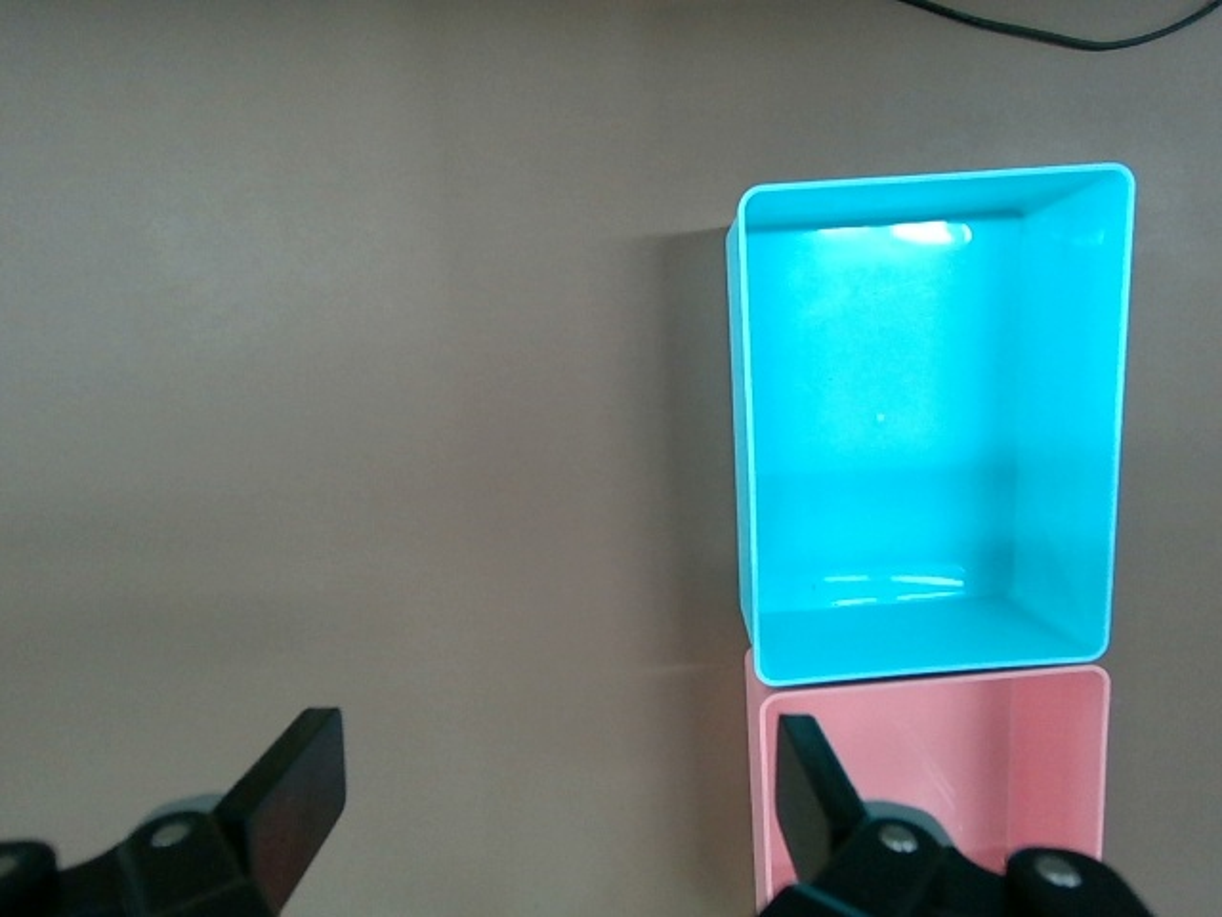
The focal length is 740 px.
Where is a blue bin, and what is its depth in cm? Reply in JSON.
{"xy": [927, 323], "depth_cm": 55.0}
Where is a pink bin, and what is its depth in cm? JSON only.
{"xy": [999, 753], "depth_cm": 61.2}
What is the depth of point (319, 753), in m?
0.14
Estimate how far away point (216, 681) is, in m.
0.58
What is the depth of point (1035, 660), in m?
0.49
